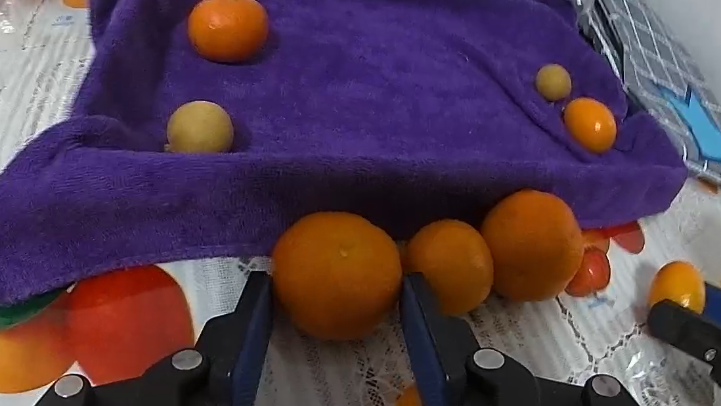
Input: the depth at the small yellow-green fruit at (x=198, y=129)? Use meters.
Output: 0.141 m
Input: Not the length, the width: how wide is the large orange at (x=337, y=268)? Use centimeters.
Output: 3.7 cm
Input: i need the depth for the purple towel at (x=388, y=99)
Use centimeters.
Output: 20.8 cm
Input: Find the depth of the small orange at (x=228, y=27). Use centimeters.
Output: 18.3 cm
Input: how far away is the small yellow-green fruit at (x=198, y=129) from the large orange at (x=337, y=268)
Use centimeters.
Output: 7.4 cm
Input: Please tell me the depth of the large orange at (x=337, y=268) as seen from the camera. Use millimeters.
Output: 107 mm
